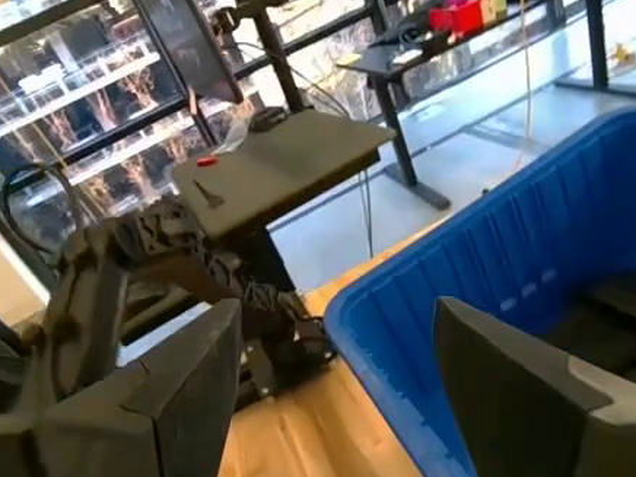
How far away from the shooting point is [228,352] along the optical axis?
0.090 metres

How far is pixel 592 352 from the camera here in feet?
1.727

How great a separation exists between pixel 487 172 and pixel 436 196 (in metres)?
0.337

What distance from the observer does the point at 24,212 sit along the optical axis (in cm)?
358.0

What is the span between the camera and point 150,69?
11.506ft

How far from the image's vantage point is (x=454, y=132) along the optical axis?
3.379 meters

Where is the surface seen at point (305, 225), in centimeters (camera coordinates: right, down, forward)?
(-8.6, -8.7, 314.0)

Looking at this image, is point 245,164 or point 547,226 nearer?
point 547,226

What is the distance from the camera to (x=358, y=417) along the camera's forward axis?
625mm

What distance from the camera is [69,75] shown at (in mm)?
3323

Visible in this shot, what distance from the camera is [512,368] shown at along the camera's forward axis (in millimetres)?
74

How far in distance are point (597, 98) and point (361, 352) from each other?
3.340 meters

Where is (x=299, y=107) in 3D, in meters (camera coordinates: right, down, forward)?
(-0.058, -0.406, 1.464)

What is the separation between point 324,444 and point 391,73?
216.8cm

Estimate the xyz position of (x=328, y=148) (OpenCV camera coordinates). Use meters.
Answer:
(0.025, -0.217, 1.138)

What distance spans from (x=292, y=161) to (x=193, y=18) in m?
0.386

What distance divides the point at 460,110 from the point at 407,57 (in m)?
1.339

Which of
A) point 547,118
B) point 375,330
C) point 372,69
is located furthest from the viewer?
point 547,118

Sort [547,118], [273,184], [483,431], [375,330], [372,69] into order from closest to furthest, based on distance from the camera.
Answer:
[483,431] < [375,330] < [273,184] < [372,69] < [547,118]

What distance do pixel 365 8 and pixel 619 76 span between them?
193.8cm

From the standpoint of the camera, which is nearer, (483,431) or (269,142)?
(483,431)

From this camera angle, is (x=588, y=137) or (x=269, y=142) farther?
(x=269, y=142)

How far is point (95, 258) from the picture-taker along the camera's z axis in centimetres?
37.4
